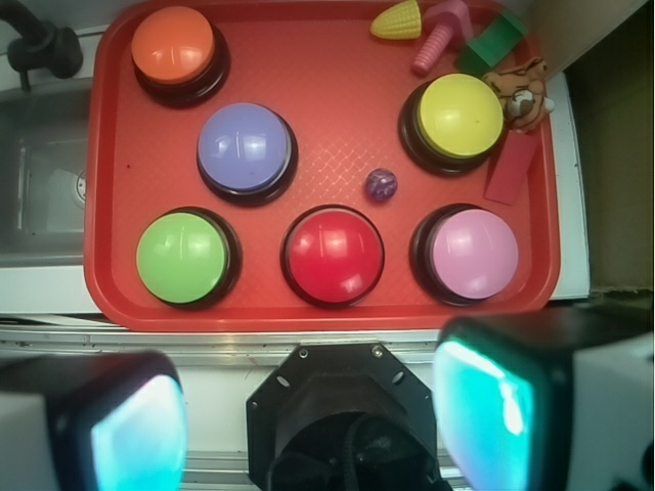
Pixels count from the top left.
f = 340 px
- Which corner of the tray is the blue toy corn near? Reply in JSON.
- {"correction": "The toy corn is yellow, not blue", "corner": "top right"}
- How far is the surface at (515, 291) from where the picture was taken, in centimetres? Round it.
- About 29 cm.
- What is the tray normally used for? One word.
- Carrying
- Find which of the red tray located at (338, 72) and the purple button located at (246, 148) lies farther from the camera.
- The red tray.
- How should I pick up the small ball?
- Pinch it gently from both sides so it doesn't roll away.
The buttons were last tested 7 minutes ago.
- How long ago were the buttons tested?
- The buttons were last tested 7 minutes ago.
